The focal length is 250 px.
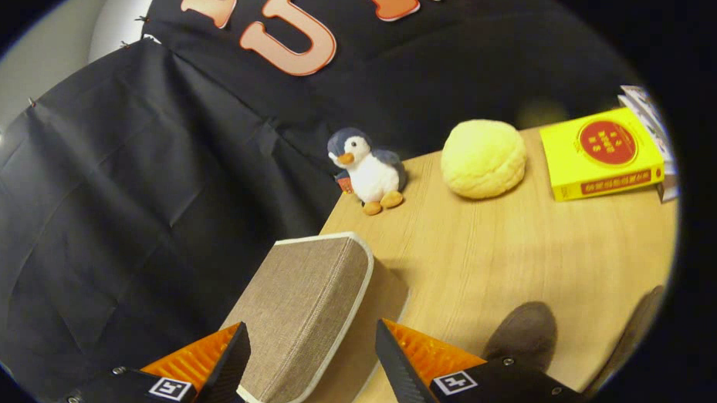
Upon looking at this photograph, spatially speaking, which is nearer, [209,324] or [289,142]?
[209,324]

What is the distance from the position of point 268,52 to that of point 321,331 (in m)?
0.904

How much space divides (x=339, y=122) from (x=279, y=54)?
0.351 m

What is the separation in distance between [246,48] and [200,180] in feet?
1.964

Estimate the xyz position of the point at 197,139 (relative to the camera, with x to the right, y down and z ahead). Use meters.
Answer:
(-0.614, -0.298, 0.823)

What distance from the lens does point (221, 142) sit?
2.953 feet

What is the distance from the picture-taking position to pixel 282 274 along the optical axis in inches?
13.34

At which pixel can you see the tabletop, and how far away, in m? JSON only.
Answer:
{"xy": [505, 259], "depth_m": 0.338}

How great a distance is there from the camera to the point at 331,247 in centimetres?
32.1

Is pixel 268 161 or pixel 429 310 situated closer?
pixel 429 310

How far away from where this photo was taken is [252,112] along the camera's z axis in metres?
0.949

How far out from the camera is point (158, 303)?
23.22 inches

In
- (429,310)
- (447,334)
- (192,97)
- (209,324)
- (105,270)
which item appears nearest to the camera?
(447,334)

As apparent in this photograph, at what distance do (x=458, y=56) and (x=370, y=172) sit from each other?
1.352 ft

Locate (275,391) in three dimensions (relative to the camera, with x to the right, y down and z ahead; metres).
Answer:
(-0.075, 0.229, 0.182)

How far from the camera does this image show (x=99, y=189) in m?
0.538

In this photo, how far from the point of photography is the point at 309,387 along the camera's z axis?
0.206 metres

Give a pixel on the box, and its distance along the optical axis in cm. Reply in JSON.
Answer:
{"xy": [304, 313], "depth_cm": 25.2}

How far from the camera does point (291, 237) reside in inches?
41.87
